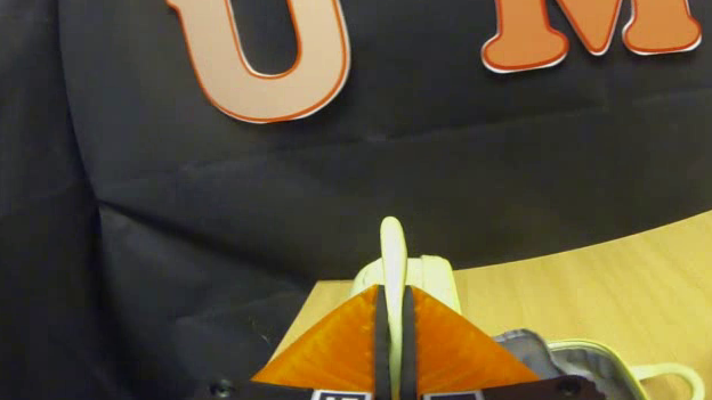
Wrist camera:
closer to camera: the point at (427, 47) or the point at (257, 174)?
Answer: the point at (427, 47)
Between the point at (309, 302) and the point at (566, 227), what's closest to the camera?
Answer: the point at (566, 227)
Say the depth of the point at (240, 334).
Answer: 80 cm
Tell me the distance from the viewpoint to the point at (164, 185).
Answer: 70 cm
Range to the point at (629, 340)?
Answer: 36 cm
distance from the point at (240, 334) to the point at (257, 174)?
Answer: 47 cm
